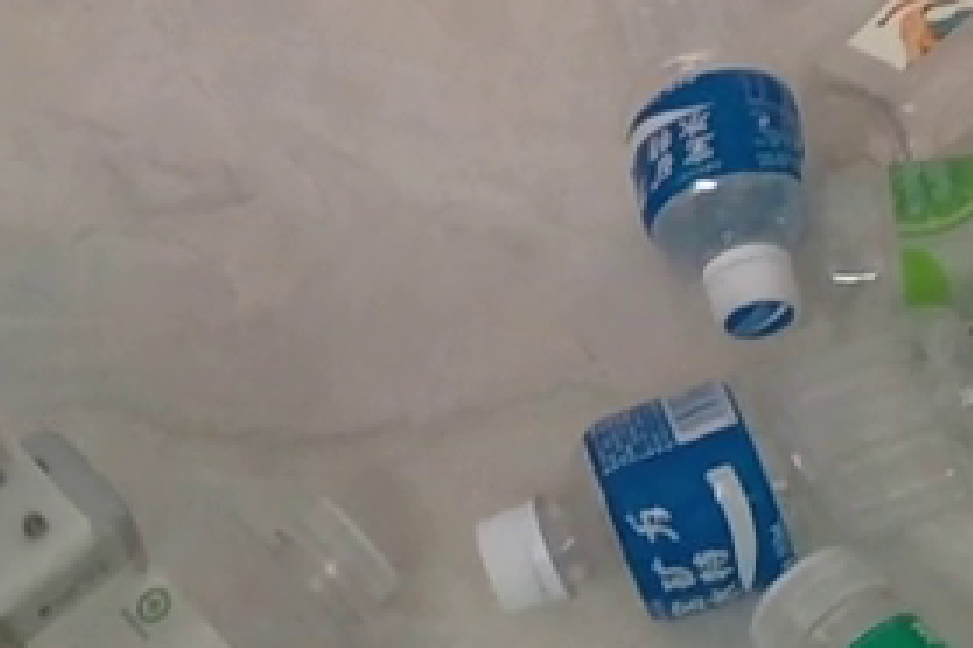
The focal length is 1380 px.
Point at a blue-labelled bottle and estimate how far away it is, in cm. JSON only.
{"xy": [715, 134], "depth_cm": 48.2}
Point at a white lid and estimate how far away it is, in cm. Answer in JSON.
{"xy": [754, 299], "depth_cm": 46.3}
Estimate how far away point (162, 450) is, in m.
0.54
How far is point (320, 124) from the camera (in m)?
0.64
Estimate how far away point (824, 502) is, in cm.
44.3
